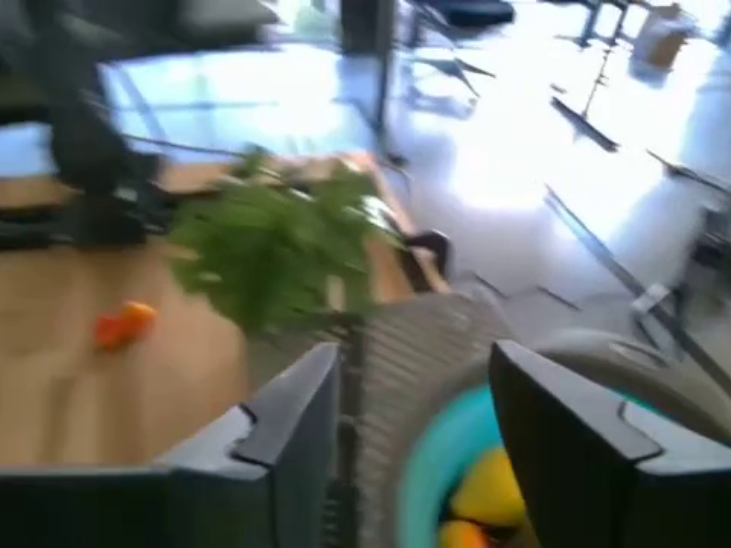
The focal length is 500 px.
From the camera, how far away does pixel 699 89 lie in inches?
139.59

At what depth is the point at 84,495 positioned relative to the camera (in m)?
0.034

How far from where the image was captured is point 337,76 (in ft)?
10.725

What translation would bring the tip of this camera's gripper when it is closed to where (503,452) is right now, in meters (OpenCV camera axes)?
(0.067, 0.085, 0.172)

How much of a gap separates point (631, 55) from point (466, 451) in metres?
4.166

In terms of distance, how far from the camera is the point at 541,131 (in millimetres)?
2917

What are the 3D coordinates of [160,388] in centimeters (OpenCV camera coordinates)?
(-20.7, 11.6, 49.9)

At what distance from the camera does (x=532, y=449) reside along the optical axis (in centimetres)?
8.3

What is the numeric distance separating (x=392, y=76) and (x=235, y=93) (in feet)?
3.298

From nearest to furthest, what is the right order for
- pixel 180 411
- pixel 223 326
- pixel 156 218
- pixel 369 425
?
pixel 369 425 < pixel 180 411 < pixel 223 326 < pixel 156 218

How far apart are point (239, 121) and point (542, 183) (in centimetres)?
165.8

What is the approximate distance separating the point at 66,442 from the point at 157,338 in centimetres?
13.3

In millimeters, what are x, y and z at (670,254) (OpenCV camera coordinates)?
(1334, -83, 2106)

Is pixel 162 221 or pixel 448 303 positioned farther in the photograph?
pixel 162 221

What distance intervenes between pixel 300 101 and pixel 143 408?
2.744 meters

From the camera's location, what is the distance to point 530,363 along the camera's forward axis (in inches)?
3.56

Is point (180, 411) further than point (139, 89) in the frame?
No

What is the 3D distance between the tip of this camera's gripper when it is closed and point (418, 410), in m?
0.155

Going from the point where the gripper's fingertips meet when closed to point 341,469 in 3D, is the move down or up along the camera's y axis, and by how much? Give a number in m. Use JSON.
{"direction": "down", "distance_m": 0.103}

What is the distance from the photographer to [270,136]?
261.9 cm

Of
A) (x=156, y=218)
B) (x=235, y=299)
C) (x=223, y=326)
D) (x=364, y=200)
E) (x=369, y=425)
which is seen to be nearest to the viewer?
(x=369, y=425)

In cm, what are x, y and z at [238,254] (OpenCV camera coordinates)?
(-9.5, -1.4, 37.1)

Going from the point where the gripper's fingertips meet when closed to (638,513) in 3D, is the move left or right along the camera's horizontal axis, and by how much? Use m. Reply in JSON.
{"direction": "right", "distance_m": 0.019}

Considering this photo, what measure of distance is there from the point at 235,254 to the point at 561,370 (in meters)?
0.315

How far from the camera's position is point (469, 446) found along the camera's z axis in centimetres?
28.4

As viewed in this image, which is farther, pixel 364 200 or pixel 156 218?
pixel 156 218

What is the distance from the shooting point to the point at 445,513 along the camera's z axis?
27.3cm
